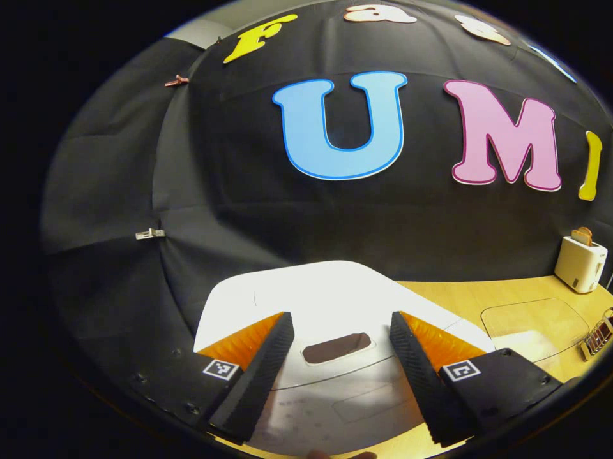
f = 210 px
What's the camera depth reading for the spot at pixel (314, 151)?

474 millimetres

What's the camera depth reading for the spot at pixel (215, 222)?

670 millimetres

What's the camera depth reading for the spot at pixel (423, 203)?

422 millimetres

